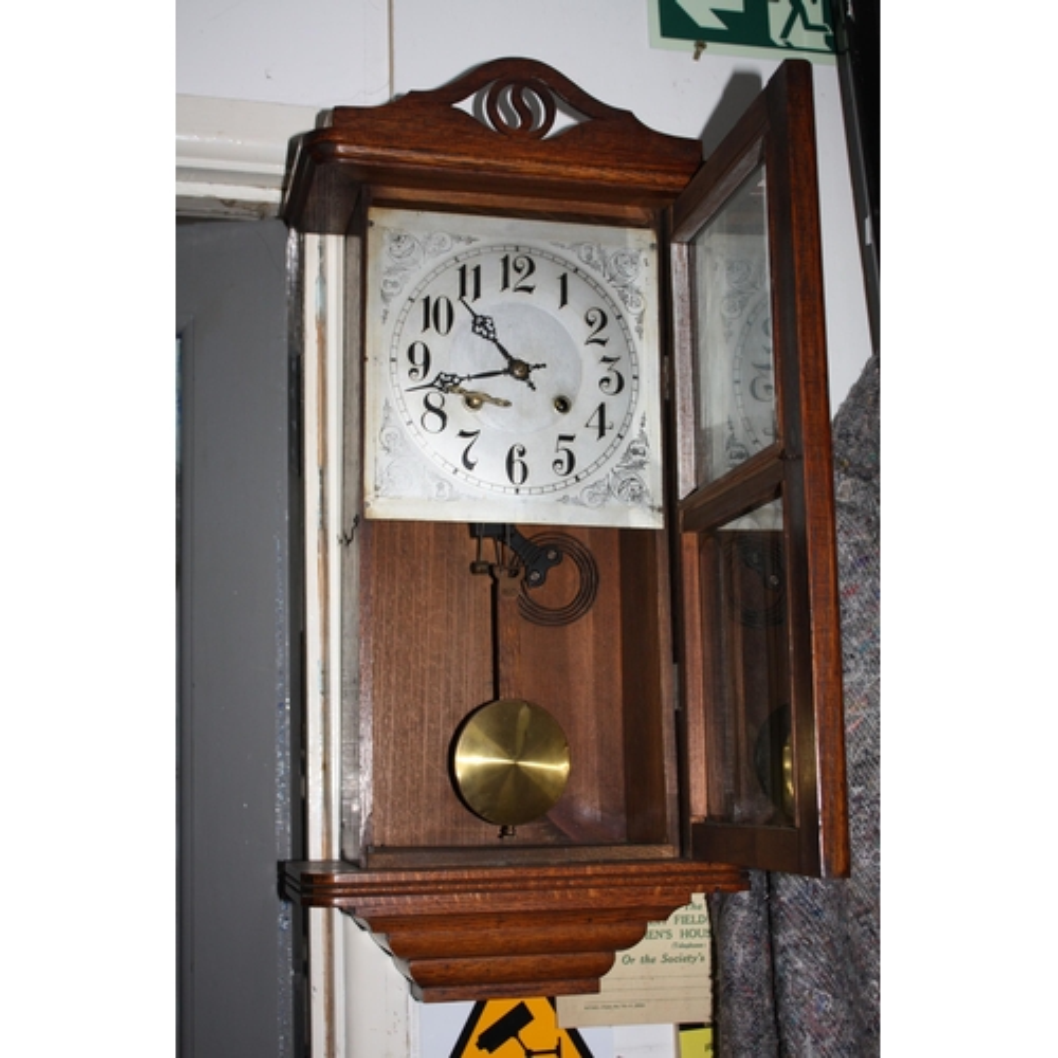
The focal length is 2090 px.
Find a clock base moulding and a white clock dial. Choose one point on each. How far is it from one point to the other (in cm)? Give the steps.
Clock base moulding: pixel (508, 919), depth ≈ 144.7 cm
White clock dial: pixel (511, 371), depth ≈ 155.1 cm
Gap in the image plane ≈ 38.7 cm
Depth gap = 155.1 - 144.7 = 10.4 cm
Total distance = √(gap in the image plane² + depth gap²) = √(38.7² + 10.4²) = 40.1 cm
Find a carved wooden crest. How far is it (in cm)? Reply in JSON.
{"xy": [487, 149], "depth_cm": 150.4}
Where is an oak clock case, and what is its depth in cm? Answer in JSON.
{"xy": [570, 530], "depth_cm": 163.3}
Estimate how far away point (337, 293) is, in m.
1.641
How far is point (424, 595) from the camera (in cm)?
161.4
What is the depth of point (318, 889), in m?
1.417
